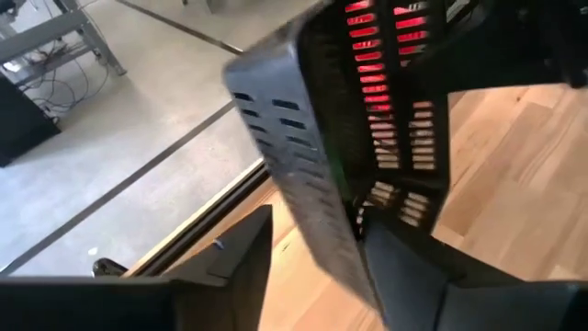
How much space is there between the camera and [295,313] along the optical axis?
0.355m

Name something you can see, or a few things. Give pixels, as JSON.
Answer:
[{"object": "side wall", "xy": [303, 185]}]

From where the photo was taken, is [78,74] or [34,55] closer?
[34,55]

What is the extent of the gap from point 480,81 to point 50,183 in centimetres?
252.7

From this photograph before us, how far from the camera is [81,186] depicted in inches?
74.83

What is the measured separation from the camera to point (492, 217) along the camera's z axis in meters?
0.386

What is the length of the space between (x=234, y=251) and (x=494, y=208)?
43.0cm

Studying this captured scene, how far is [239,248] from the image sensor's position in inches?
2.78

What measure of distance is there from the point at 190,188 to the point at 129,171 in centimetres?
51.3

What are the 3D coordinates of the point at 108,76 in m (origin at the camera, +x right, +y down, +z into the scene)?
(-1.771, -0.864, 2.786)

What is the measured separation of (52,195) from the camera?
190.1 cm

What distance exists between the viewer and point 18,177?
2.075 meters

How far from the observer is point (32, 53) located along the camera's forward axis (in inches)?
101.33

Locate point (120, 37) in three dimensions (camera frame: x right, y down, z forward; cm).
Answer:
(-196.0, -146.3, 329.1)

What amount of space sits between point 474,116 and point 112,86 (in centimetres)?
297.0

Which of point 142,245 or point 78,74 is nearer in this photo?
point 142,245

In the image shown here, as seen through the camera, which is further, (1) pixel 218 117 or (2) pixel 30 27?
(2) pixel 30 27

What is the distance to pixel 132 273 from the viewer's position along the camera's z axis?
411mm
